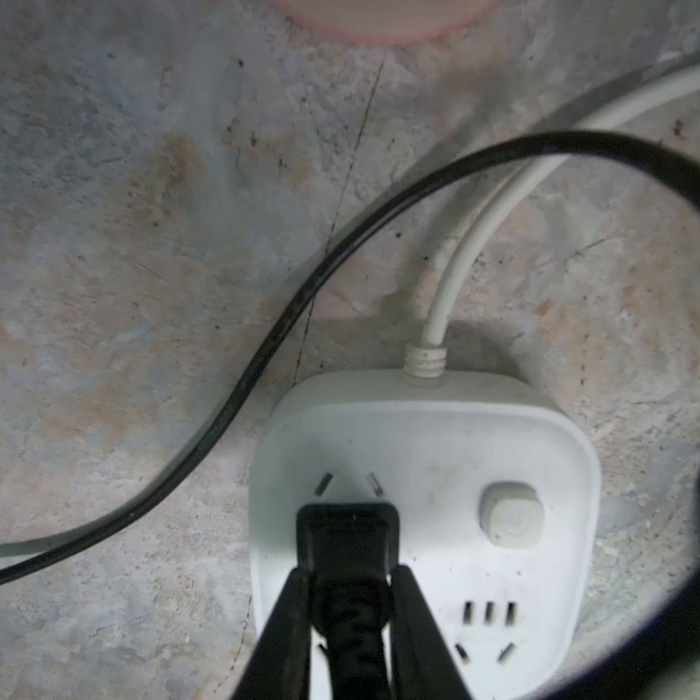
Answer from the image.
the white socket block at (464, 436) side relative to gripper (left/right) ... right
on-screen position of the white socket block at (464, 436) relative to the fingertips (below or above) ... above
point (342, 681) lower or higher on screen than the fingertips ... lower
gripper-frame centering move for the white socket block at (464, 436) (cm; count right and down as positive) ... [2.9, -2.5]
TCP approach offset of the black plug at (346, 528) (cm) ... 0.7
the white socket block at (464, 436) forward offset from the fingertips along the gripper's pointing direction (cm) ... 1.9
